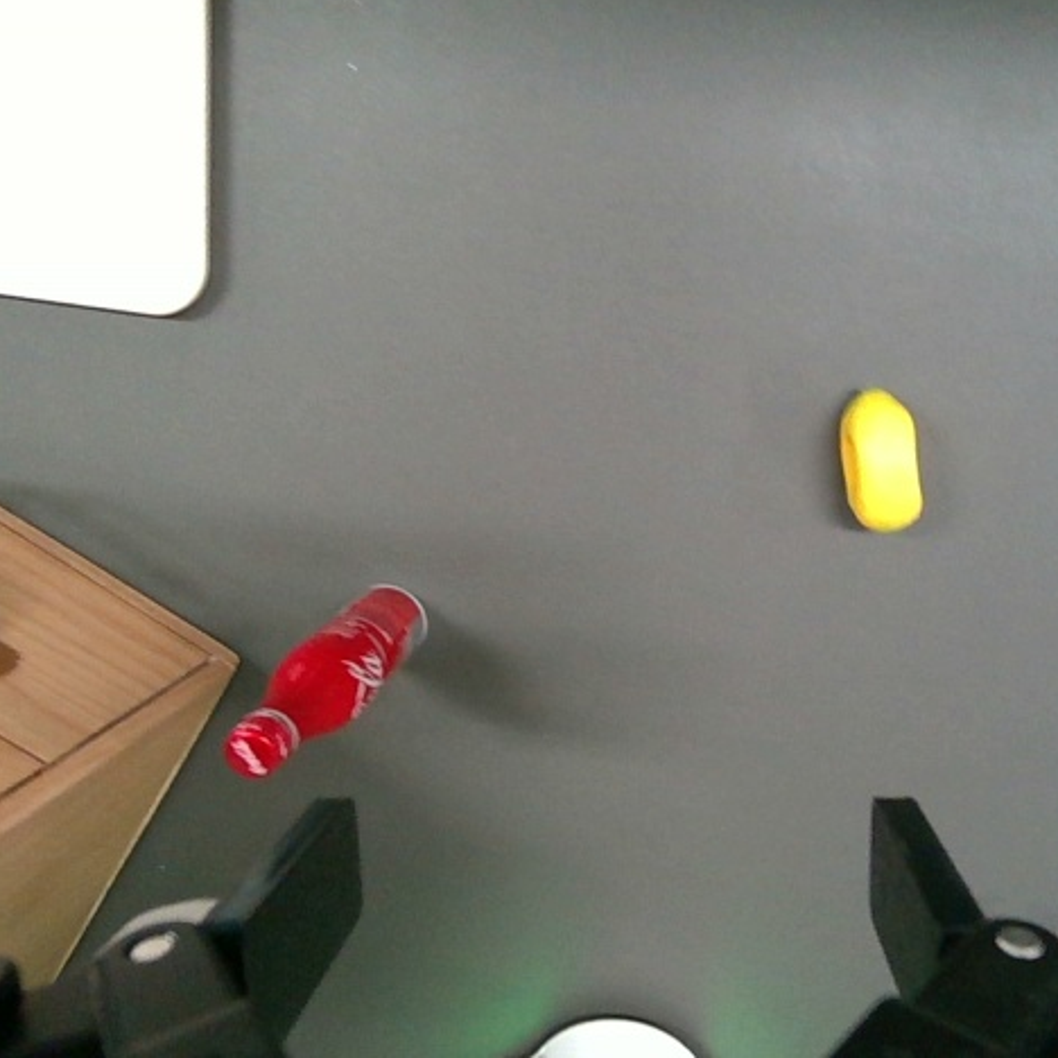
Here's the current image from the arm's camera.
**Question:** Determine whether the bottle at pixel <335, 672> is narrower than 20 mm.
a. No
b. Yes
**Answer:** a

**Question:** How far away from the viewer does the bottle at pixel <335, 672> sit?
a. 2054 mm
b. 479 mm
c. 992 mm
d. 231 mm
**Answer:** b

